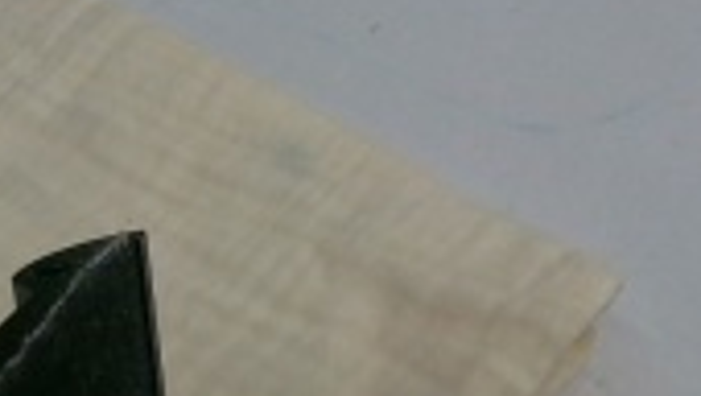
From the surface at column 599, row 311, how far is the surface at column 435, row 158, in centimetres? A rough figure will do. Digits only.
6
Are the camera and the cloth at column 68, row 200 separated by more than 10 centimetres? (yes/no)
yes
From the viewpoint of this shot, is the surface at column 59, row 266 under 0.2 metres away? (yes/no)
yes
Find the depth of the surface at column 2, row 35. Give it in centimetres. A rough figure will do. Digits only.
26
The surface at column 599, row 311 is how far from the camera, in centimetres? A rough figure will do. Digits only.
17
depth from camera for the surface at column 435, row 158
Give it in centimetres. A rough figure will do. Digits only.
22
